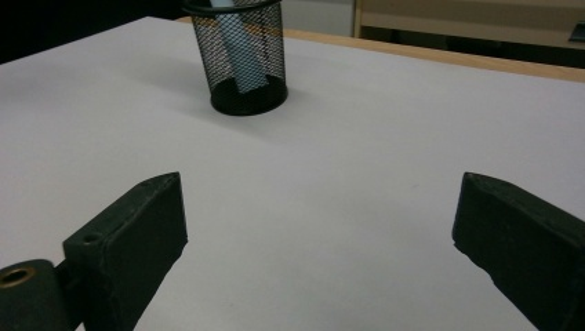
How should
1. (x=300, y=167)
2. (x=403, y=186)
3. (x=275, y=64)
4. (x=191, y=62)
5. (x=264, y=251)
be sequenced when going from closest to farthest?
1. (x=264, y=251)
2. (x=403, y=186)
3. (x=300, y=167)
4. (x=275, y=64)
5. (x=191, y=62)

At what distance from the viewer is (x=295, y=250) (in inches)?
7.06

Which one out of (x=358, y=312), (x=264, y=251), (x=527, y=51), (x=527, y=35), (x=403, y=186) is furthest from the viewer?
(x=527, y=51)

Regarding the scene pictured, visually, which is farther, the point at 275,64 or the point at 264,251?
the point at 275,64

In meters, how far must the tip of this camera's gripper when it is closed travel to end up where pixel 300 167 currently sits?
0.123

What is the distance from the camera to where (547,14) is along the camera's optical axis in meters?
1.067

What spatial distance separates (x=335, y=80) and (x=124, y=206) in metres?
0.307

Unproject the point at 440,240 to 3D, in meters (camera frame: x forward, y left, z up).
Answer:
(0.177, -0.088, -0.045)

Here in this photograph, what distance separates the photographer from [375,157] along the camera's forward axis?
0.781 feet

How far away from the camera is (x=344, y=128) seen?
0.886ft

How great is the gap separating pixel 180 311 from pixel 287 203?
9.1cm

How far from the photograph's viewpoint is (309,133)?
10.57 inches

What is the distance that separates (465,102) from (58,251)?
0.353m

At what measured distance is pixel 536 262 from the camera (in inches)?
2.62

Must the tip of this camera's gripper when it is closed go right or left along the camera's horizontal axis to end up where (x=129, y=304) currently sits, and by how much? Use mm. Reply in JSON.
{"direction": "left", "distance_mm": 44}

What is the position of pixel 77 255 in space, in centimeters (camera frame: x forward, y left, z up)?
(5.7, 4.1, -1.7)

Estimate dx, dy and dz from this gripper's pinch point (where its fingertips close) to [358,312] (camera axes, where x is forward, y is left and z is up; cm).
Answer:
(3.8, -2.4, -6.8)

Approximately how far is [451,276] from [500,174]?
0.327ft

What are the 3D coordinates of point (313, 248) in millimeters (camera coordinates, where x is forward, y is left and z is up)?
(179, -13, -50)

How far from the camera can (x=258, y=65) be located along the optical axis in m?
0.269

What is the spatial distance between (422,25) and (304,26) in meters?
0.567

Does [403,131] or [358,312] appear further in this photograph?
[403,131]

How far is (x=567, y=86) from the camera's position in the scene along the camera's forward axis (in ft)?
0.992

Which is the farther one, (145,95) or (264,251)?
(145,95)

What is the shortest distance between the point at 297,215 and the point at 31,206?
0.646 feet

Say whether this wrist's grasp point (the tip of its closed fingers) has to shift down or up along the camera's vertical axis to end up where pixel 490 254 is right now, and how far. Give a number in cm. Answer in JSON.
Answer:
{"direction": "down", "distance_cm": 1.7}

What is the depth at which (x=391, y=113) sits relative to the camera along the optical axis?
28.5 cm
